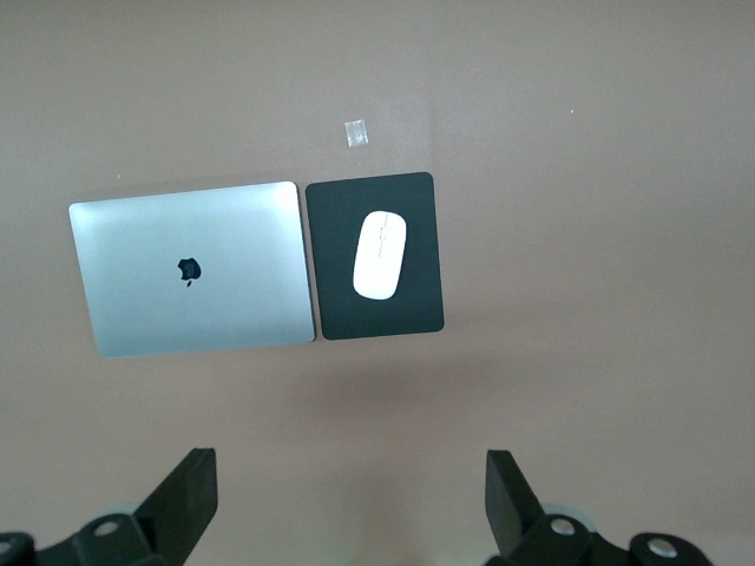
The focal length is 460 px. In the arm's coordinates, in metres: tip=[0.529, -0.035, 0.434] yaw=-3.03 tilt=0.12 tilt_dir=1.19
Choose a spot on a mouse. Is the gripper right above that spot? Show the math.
Mouse: at (379, 260)
Going straight down, the gripper lands at: (392, 270)
Offset right in the image: about -0.017 m
Offset up in the image: about 0.014 m
Image right, in the arm's axes = (cos(yaw), sin(yaw)) = (cos(-3.03), sin(-3.03)) = (-0.994, -0.111)
Image up, in the arm's axes = (-sin(yaw), cos(yaw)) = (0.111, -0.994)
Move = offset right * image right + offset up * image up = -0.017 * (-0.994, -0.111) + 0.014 * (0.111, -0.994) = (0.018, -0.012) m
Target = tip + move = (0.529, -0.035) + (0.018, -0.012) = (0.547, -0.047) m
Distance to move = sqrt(0.018^2 + (-0.012)^2) = 0.022 m
Lined up (within 0.02 m)? 0.022 >= 0.02, so no
